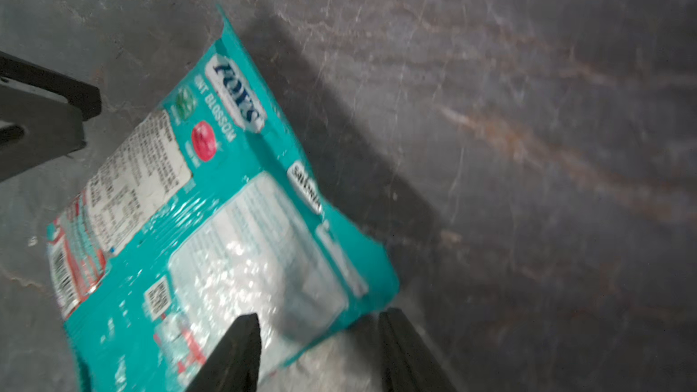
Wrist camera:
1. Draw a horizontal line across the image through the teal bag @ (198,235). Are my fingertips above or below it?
below
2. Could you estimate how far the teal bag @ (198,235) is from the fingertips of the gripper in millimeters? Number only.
61
